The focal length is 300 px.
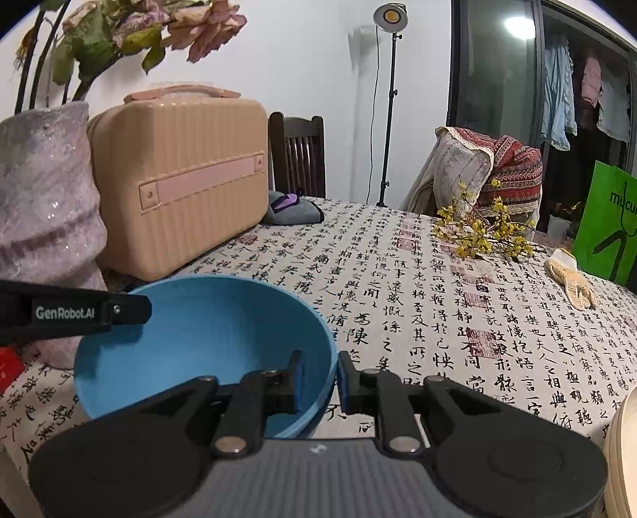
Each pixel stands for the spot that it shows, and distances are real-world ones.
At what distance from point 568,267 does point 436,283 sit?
1.203 feet

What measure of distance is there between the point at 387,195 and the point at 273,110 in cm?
115.5

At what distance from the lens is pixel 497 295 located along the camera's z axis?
15.17 inches

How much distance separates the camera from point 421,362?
0.271m

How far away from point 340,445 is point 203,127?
0.410 meters

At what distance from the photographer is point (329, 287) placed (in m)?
0.379

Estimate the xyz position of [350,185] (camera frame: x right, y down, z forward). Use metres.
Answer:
(0.206, -0.683, 1.914)

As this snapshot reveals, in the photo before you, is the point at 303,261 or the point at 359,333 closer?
the point at 359,333

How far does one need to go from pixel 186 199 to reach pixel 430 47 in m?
1.923

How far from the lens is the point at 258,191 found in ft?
1.660

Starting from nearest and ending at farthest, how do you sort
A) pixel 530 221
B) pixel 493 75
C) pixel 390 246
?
pixel 390 246 → pixel 530 221 → pixel 493 75

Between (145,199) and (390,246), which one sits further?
(390,246)

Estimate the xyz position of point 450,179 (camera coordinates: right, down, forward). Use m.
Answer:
(0.476, -0.394, 0.957)

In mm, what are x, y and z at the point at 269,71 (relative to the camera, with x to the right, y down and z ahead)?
(-157, -670, 733)

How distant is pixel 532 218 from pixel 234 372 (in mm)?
1366

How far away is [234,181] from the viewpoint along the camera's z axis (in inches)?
17.19

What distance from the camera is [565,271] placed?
43.9 cm

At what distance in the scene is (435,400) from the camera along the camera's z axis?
7.5 cm

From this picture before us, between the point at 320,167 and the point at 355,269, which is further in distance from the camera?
the point at 320,167

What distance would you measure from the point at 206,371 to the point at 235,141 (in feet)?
1.182

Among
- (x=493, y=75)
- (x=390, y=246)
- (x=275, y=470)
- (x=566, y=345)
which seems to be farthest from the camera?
(x=493, y=75)

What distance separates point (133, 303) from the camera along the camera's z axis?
0.503ft

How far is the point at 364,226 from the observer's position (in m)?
0.592
